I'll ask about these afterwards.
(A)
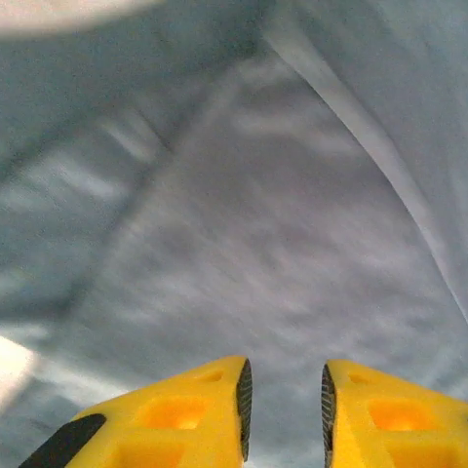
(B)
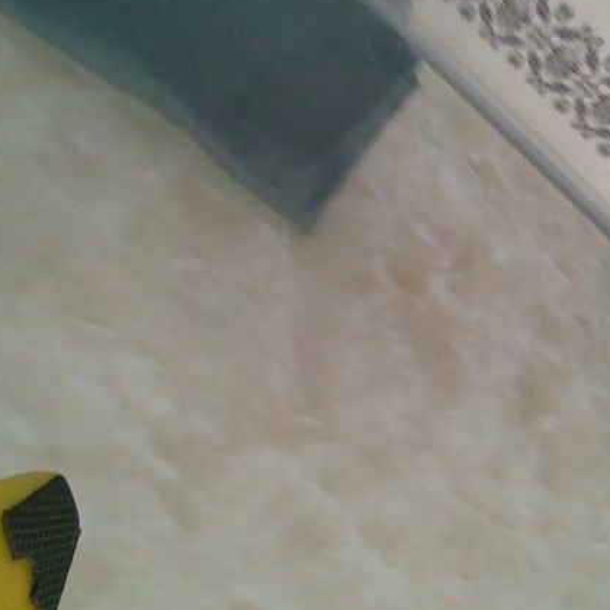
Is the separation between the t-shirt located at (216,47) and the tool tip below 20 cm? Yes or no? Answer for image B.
No

